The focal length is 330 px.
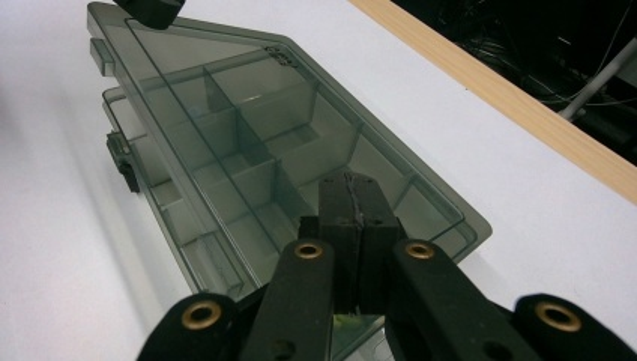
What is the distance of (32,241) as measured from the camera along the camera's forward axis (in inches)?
7.00

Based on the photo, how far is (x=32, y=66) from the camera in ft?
0.85

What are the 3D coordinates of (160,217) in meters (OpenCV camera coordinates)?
(-0.074, 0.018, 0.153)

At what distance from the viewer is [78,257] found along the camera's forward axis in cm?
17.6

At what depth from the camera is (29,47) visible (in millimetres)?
272

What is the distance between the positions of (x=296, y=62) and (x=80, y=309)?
198mm

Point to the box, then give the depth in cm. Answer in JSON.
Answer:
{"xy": [248, 128], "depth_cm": 20.1}

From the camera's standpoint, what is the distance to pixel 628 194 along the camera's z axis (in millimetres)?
301

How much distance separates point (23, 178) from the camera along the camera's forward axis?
200 millimetres

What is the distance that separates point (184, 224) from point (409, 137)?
190 millimetres

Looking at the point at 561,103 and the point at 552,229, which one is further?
the point at 561,103

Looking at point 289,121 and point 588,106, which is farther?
point 588,106

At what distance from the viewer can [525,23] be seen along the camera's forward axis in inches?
63.72

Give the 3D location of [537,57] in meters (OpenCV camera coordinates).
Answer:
(1.112, -0.618, 1.643)

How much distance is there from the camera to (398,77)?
324 millimetres

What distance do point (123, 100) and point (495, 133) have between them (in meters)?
0.29

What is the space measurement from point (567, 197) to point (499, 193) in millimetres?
57

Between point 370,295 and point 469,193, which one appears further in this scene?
point 469,193
